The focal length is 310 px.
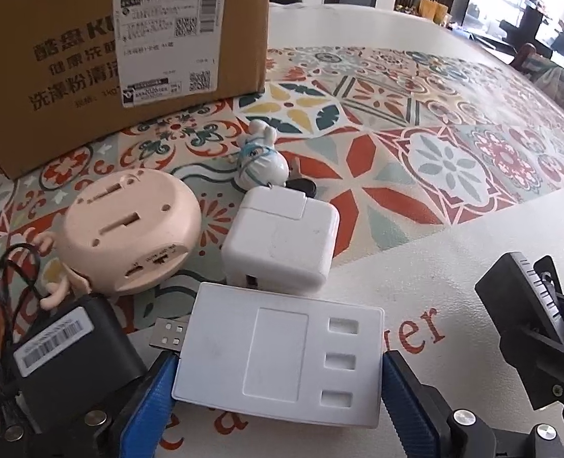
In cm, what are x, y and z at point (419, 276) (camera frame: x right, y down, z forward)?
(7.3, 2.3, 15.2)

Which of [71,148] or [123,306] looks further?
[71,148]

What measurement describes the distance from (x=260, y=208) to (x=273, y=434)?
9.4 centimetres

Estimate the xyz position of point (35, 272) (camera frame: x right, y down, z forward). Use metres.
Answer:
(-0.144, 0.019, 0.140)

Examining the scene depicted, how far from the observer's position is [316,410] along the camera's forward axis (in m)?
0.094

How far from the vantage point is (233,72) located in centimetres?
22.6

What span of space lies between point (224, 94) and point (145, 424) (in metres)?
0.237

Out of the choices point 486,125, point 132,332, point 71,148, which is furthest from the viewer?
point 486,125

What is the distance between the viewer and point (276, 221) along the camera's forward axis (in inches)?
5.16

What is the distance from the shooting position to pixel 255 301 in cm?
11.8

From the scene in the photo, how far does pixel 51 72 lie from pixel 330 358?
0.775 feet

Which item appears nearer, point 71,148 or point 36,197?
point 36,197

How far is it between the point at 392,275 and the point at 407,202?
0.056 metres

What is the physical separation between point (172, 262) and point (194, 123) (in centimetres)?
14.1

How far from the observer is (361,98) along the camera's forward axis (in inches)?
10.38

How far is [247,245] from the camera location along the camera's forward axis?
12.3cm

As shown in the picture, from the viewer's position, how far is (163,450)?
0.095m

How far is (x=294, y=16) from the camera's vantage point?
466 millimetres

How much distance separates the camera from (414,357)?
12.6cm

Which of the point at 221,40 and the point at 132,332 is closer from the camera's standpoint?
the point at 132,332

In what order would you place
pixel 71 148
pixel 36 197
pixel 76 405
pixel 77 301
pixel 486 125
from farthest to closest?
pixel 486 125
pixel 71 148
pixel 36 197
pixel 77 301
pixel 76 405

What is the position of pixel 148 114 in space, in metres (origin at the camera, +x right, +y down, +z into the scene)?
(-0.103, -0.093, 0.220)
